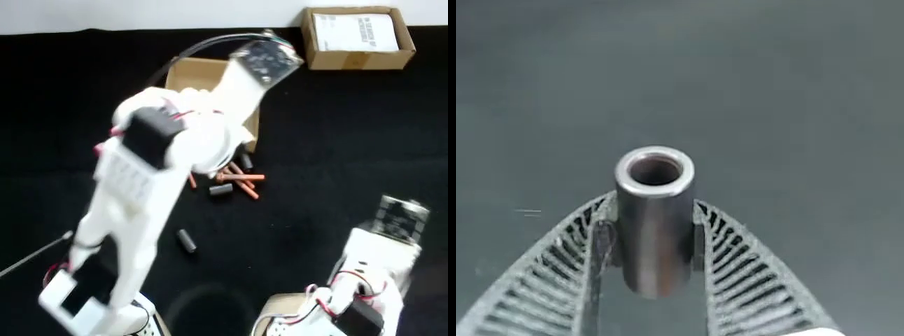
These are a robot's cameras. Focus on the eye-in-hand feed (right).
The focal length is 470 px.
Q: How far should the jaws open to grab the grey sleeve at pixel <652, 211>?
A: 1.9 cm.
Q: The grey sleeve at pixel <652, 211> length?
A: 4.2 cm.
